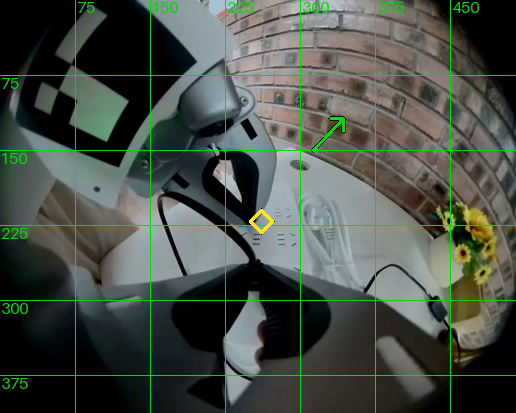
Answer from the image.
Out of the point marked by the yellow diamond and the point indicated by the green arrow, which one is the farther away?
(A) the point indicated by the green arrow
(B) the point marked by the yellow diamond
A
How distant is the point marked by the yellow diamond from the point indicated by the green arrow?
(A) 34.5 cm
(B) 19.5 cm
A
